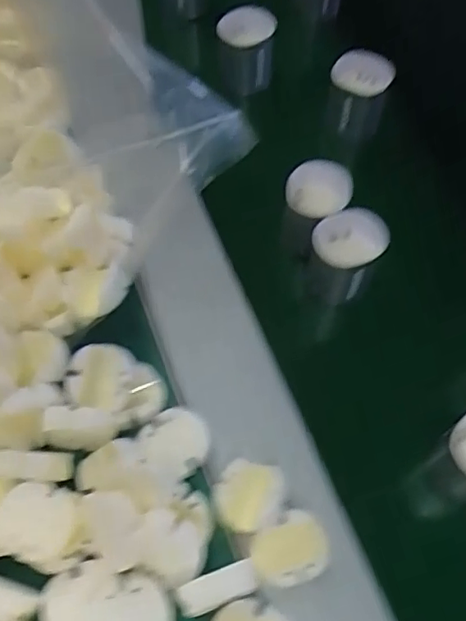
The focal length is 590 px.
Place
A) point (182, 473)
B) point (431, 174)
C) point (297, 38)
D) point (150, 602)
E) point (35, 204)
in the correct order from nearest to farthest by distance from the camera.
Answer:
point (150, 602), point (182, 473), point (35, 204), point (297, 38), point (431, 174)

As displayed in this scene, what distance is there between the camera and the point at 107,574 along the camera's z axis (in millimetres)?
203

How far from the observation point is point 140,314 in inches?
10.54

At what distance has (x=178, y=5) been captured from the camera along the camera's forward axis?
1.251ft

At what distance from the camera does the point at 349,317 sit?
58.1 cm

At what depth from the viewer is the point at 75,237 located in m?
0.251

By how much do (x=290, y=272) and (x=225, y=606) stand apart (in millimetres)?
158

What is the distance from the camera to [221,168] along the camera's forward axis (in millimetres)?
240

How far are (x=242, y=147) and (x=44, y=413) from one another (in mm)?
129

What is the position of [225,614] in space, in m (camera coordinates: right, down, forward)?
(-0.003, 0.106, 0.203)

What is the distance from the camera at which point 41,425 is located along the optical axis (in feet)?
0.725

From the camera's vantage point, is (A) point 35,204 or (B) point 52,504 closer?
(B) point 52,504

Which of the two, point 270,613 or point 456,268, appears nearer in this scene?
point 270,613

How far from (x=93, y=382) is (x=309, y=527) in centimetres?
10.0

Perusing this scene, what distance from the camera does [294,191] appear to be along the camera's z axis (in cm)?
27.8

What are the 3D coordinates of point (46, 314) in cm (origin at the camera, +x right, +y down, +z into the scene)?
(-7.6, 0.2, 24.5)

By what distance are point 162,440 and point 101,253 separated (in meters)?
0.083

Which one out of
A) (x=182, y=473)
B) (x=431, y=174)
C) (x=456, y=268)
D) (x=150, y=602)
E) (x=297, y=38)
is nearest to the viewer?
(x=150, y=602)

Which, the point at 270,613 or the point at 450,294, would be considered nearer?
the point at 270,613

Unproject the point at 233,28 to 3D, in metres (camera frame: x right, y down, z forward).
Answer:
(0.000, -0.154, 0.333)

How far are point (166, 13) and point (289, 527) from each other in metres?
0.328

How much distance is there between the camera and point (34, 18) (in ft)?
0.970
